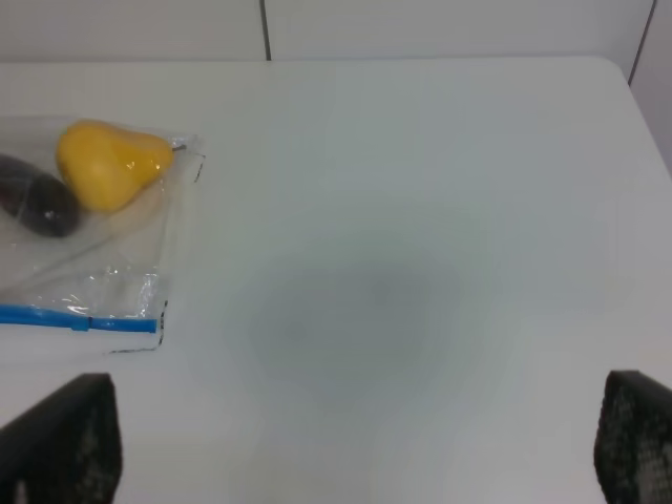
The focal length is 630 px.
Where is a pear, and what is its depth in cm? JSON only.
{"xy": [106, 162], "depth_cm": 46.4}
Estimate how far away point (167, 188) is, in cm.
54.4
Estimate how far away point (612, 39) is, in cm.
64.0
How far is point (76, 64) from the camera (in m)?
0.696
